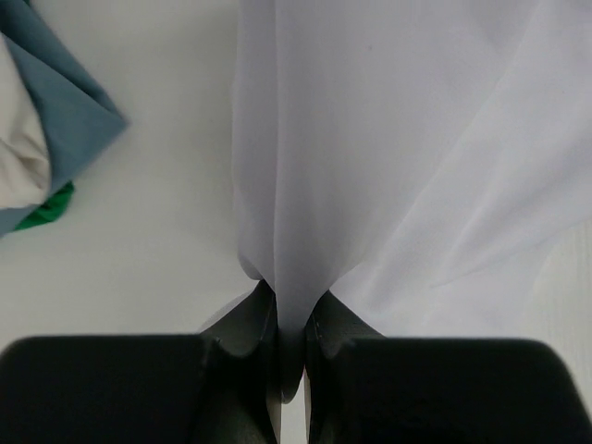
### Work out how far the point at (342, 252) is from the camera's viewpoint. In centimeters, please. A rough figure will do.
Around 19 cm.

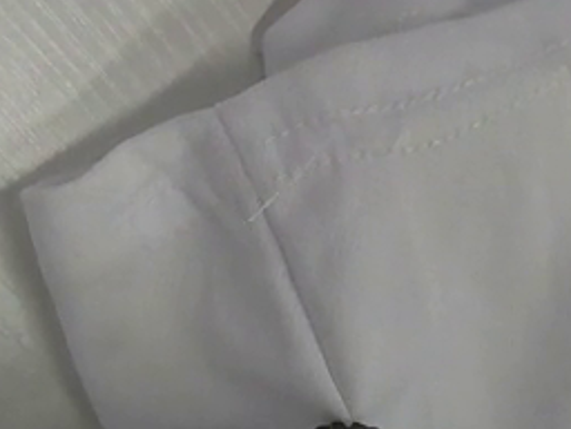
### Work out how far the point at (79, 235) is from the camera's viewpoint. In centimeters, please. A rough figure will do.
Around 15 cm.

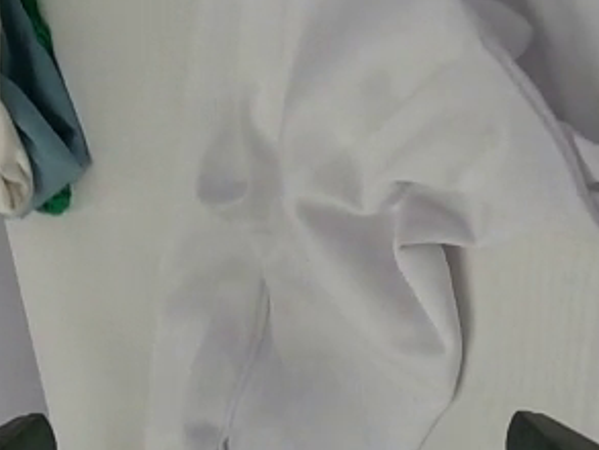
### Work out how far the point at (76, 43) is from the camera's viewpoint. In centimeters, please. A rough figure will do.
Around 56 cm.

